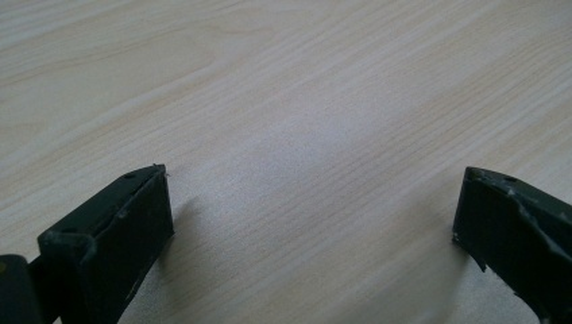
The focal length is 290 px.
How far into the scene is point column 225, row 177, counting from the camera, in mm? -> 131 millimeters
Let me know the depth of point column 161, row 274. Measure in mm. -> 116 millimeters
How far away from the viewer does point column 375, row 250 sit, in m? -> 0.120 meters
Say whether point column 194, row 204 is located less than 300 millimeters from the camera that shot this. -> yes
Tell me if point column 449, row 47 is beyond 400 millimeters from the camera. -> no
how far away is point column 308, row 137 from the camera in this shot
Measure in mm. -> 139 millimeters
